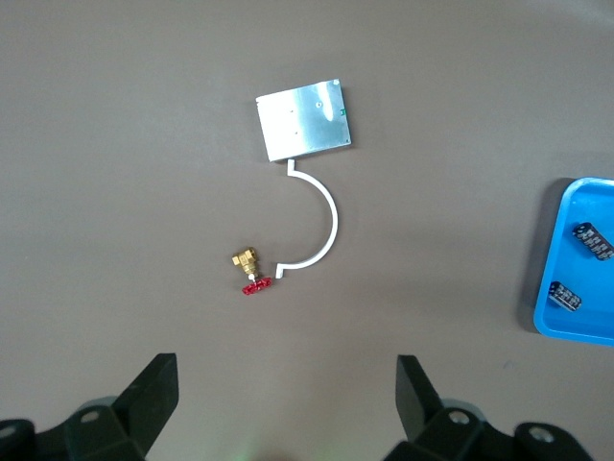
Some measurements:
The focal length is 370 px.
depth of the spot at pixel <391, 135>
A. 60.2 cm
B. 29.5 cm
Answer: A
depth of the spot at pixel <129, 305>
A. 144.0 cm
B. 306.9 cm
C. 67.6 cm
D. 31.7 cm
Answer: C
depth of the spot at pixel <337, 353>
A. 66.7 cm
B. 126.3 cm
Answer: A
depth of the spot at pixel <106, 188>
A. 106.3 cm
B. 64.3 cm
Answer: B
